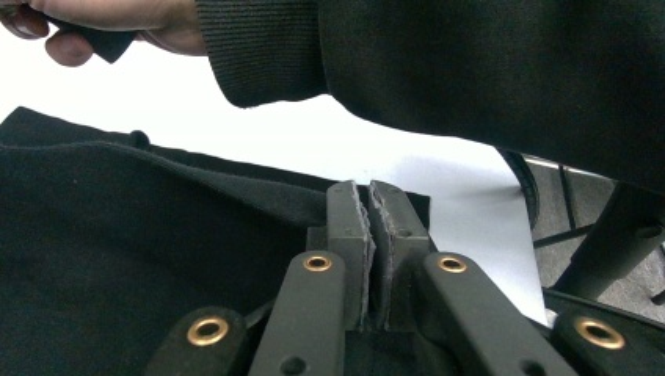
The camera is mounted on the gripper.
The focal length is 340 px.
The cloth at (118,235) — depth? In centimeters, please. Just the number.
19.7
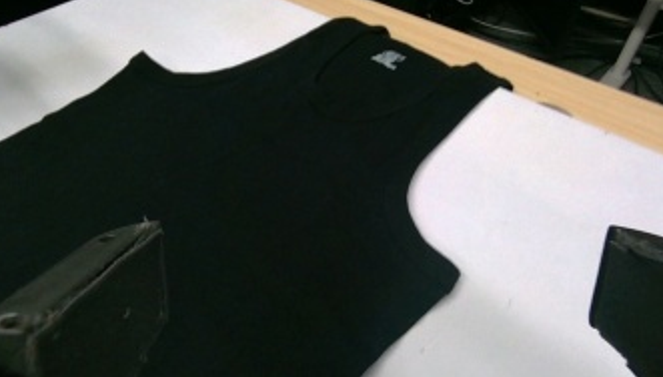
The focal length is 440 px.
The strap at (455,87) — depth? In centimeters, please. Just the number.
38.7
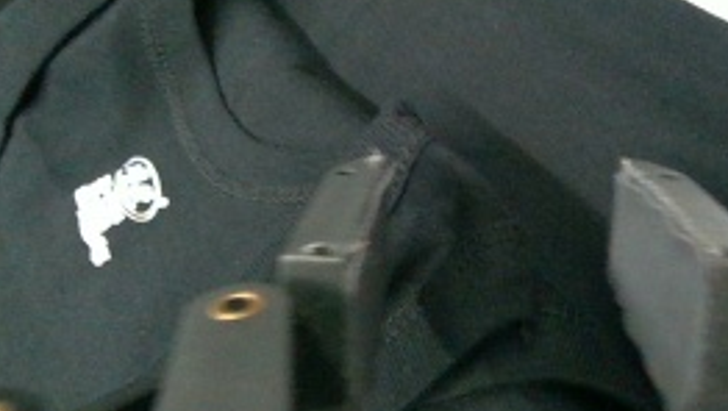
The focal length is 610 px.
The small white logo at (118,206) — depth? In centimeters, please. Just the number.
18.6
